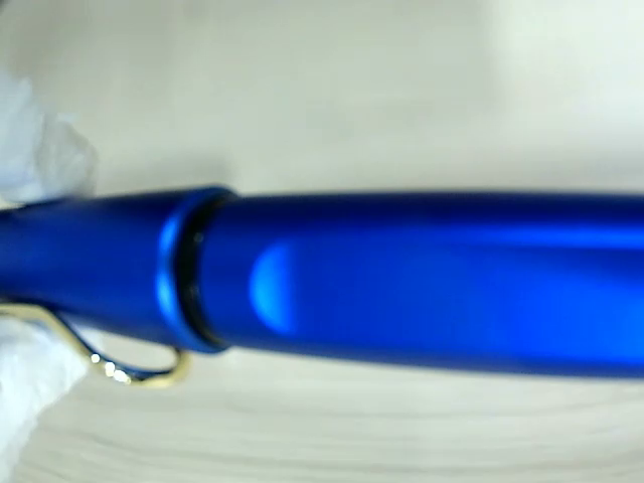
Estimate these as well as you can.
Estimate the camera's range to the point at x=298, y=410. about 8.9 cm
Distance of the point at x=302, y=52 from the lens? about 8.2 cm
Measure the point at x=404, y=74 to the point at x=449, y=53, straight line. about 0.7 cm
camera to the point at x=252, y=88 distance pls about 8.5 cm
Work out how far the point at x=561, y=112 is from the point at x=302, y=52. about 3.7 cm
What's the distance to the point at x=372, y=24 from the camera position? about 7.7 cm
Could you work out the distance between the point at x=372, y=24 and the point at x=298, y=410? about 5.8 cm
